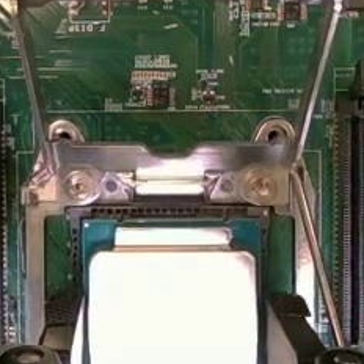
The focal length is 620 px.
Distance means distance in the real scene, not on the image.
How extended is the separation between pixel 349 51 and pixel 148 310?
0.278ft

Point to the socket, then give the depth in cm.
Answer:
[167, 215], 16.0 cm

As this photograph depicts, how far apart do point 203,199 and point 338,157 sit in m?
0.037

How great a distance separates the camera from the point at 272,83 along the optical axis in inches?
6.45

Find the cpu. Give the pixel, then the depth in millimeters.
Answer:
(173, 327), 161 millimeters

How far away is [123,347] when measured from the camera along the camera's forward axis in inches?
6.31

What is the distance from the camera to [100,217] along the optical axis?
0.519 feet

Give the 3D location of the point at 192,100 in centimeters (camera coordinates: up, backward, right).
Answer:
(2.1, -16.3, 0.2)

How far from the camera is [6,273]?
0.539 ft

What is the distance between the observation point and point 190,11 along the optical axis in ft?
0.527

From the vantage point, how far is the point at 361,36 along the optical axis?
16.4cm

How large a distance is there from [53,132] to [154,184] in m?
0.030

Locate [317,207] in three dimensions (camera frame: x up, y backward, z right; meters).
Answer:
(-0.006, -0.168, 0.035)

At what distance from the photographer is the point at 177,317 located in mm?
160

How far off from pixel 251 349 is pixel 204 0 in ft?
0.296

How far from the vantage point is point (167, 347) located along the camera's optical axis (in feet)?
0.528
